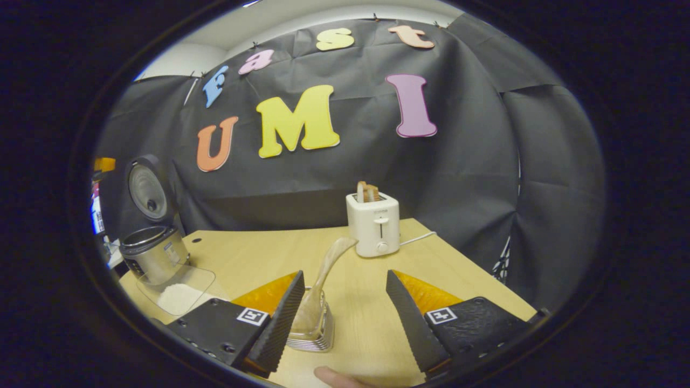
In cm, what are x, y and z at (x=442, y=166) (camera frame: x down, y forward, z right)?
(-17.8, 55.4, 36.5)

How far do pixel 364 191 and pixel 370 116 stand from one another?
314 millimetres

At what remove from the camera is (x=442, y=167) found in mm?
556

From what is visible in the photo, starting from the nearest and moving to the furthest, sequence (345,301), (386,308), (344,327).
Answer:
(344,327) → (386,308) → (345,301)

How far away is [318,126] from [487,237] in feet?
2.655

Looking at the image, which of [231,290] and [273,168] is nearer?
[231,290]

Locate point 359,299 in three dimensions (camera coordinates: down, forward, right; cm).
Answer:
(19.1, 29.0, 3.2)

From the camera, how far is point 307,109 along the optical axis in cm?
57.9

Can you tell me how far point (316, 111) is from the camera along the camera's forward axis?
57.5 cm

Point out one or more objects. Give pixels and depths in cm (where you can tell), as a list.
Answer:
- white toaster (373, 223): 41.9 cm
- wooden spoon (329, 261)
- chopstick holder (312, 328)
- wooden table (259, 253): 51.7 cm

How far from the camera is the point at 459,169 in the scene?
533 mm

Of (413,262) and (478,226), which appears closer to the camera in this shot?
(413,262)

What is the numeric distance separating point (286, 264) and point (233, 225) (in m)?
0.520

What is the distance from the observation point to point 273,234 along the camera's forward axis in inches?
27.03

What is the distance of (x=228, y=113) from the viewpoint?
0.669 meters

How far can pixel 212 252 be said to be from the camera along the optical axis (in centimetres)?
51.7

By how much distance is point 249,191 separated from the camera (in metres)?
0.702

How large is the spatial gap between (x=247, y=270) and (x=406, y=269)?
408 mm
